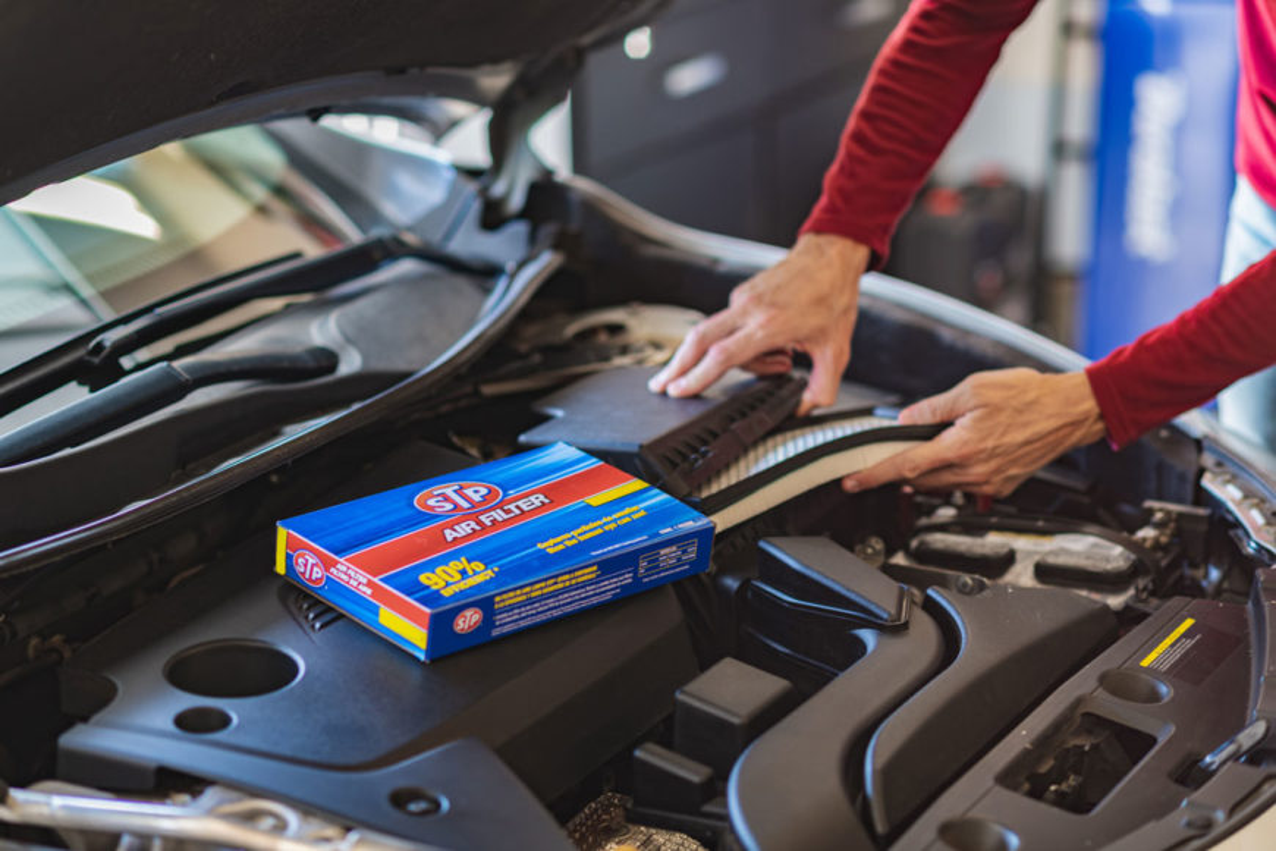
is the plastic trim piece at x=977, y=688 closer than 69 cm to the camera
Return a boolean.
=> false
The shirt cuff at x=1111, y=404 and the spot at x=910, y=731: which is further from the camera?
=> shirt cuff at x=1111, y=404
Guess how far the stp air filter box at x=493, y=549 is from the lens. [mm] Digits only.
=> 1386
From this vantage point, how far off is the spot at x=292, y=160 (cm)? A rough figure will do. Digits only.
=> 191
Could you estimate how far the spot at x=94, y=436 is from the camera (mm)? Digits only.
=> 1442
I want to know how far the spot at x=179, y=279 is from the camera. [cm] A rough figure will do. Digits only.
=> 169
